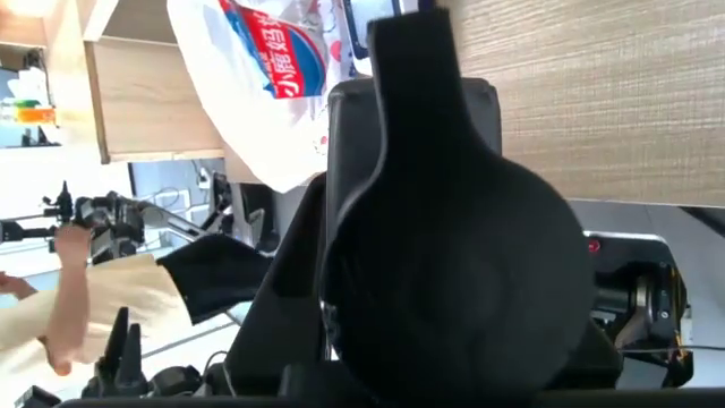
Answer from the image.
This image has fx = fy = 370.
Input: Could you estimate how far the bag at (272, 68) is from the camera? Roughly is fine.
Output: 487 millimeters
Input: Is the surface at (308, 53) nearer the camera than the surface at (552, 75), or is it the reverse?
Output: The surface at (552, 75)
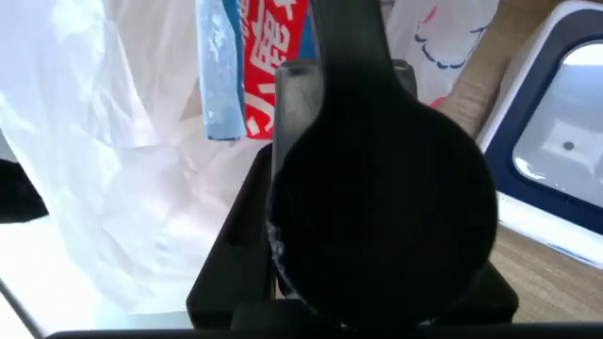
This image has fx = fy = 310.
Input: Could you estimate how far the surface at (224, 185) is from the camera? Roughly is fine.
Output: 231 millimeters
